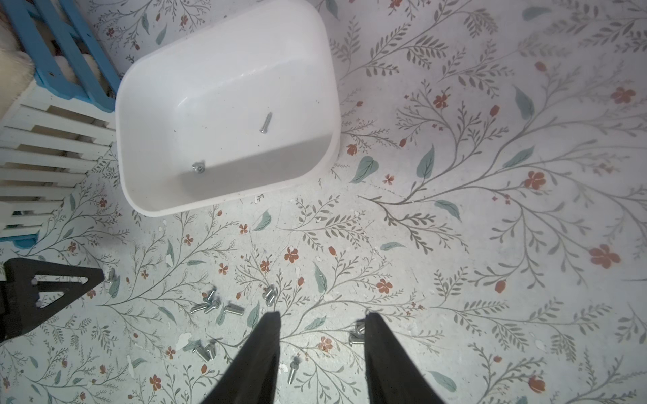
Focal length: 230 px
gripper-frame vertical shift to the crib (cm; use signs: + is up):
4.0
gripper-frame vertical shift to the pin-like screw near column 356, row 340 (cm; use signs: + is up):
-14.3
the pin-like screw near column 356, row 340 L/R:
right
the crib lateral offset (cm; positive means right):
-32.2
